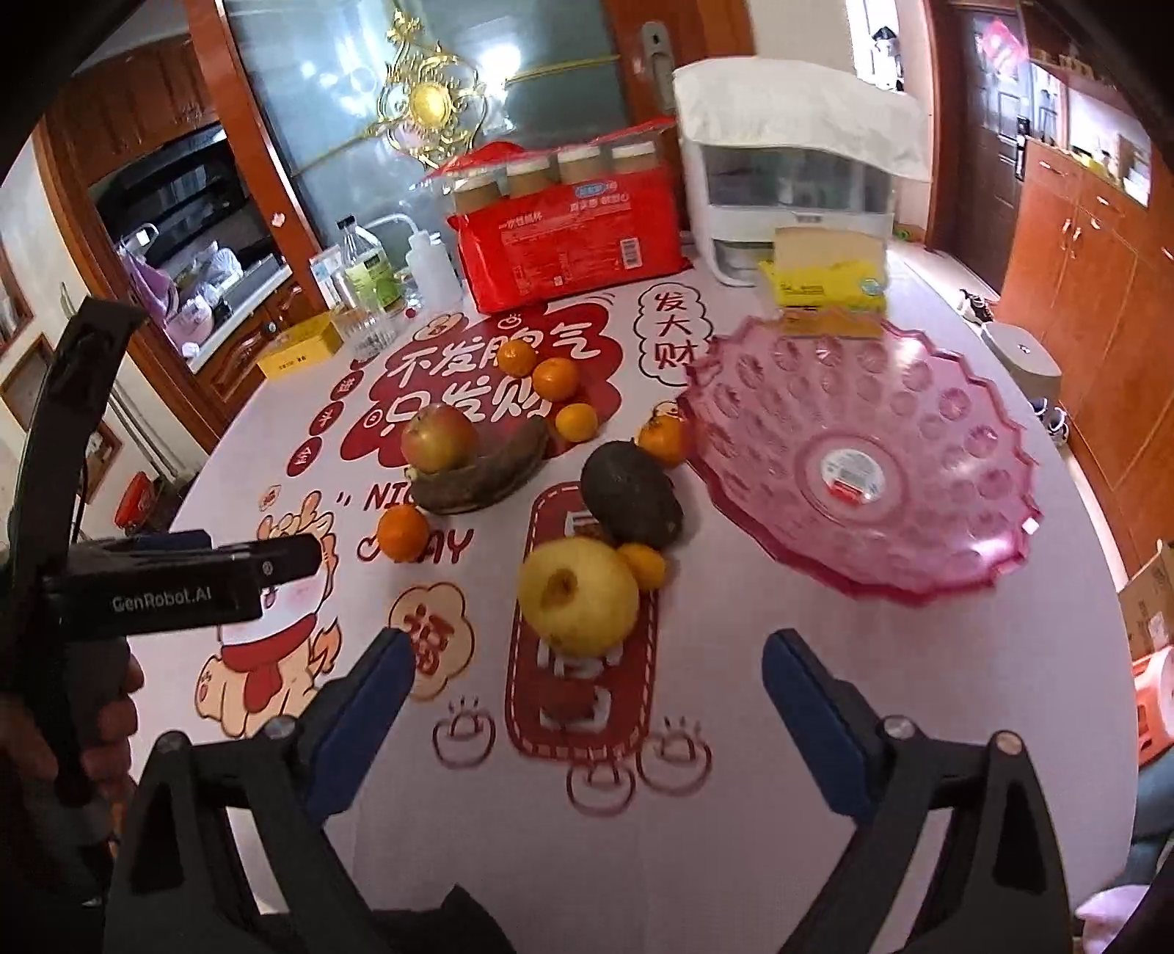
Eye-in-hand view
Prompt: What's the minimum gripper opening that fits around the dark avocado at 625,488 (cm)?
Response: 5.4 cm

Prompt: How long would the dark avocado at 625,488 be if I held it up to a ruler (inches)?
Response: 3.2 in

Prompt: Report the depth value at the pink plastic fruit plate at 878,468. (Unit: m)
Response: 0.302 m

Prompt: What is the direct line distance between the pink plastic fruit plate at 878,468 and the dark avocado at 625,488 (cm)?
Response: 20.8 cm

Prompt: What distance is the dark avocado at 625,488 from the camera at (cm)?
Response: 28.6 cm

